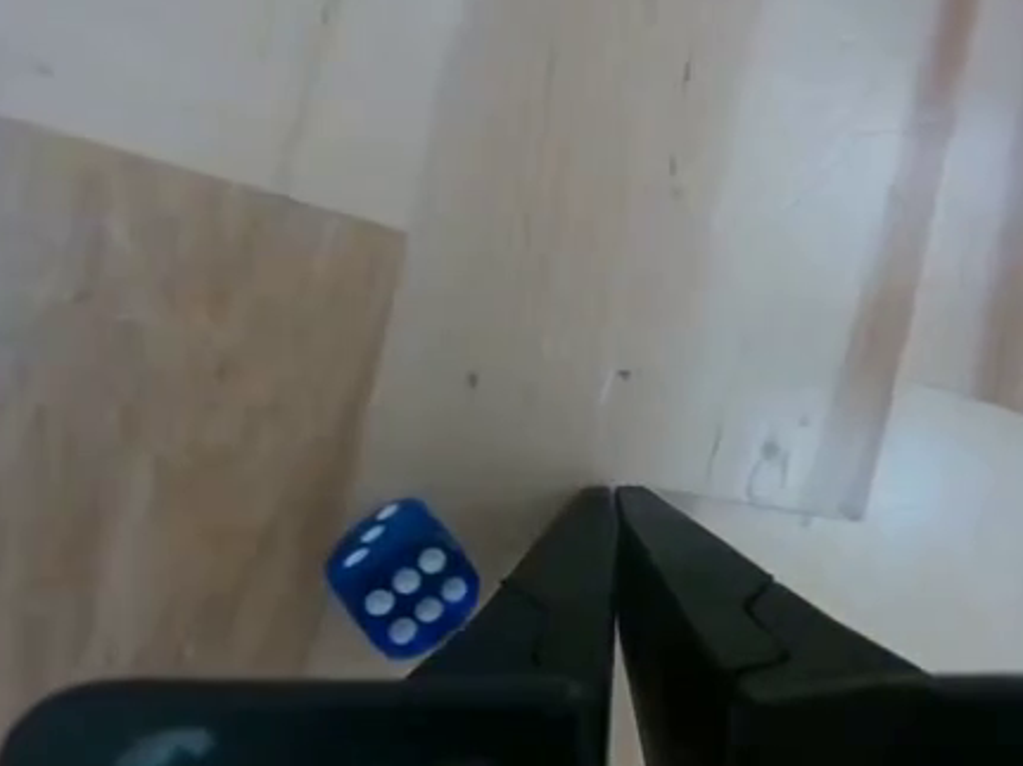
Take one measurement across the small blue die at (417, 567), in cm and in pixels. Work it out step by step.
Actual span ≈ 1.4 cm
Edge pixels: (355, 616), (454, 539)
Span in pixels = √((454 − 355)² + (616 − 539)²) = 125 px
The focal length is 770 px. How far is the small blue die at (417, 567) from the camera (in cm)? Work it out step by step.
Distance = focal length × actual span ÷ span in pixels = 770 × 1.4 ÷ 125 = 8.6 cm
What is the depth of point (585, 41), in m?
0.098
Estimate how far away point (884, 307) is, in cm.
12.3
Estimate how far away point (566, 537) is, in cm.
8.7
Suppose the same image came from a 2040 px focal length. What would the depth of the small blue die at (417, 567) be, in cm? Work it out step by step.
Distance = focal length × actual span ÷ span in pixels = 2040 × 1.4 ÷ 125 = 22.8 cm
